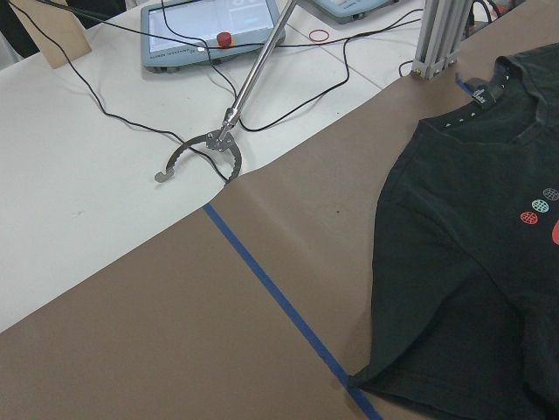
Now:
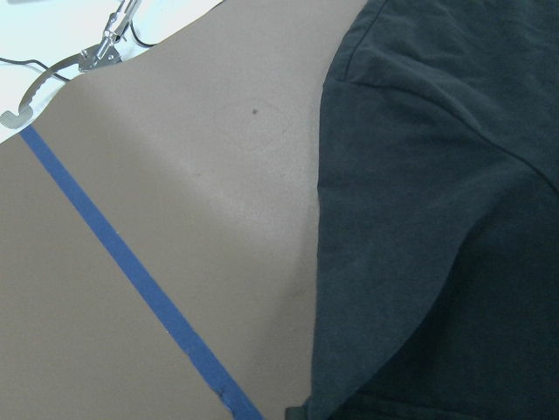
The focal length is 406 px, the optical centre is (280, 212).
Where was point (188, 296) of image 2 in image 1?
[306, 312]
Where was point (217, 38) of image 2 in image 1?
[315, 160]
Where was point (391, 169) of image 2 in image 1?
[411, 257]
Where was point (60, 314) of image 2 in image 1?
[242, 314]
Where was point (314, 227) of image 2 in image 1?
[369, 284]
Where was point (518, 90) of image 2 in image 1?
[483, 219]
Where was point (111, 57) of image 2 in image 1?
[229, 140]
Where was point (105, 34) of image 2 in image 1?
[224, 123]
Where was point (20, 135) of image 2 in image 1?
[203, 209]
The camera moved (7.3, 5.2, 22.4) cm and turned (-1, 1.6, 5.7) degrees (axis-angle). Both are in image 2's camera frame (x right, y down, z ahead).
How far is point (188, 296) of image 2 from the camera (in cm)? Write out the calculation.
Match in image 1: (306, 312)
Lens distortion: small
Without the rotation = (306, 312) rotated by (1, -1.6, -5.7) degrees = (304, 302)
Parallax in x = 304 - 188 = 116 px
Pixels from centre = 304 - 280 = 24 px
Depth = (focal length * move right - pixels from centre * move ahead) / parallax = (406 * 7.3 - 24 * 22.4) / 116 = (2963.8 - 537.6) / 116 = 2426.2 / 116 = 20.9 cm
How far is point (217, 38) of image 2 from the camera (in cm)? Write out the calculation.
Match in image 1: (315, 160)
Lens distortion: small
Without the rotation = (315, 160) rotated by (1, -1.6, -5.7) degrees = (298, 150)
Parallax in y = 150 - 38 = 112 px
Pixels from centre = 150 - 212 = -62 px
Depth = (focal length * move down - pixels from centre * move ahead) / parallax = (406 * 5.2 - (-62) * 22.4) / 112 = (2111.2 - (-1388.8)) / 112 = 3500 / 112 = 31.2 cm
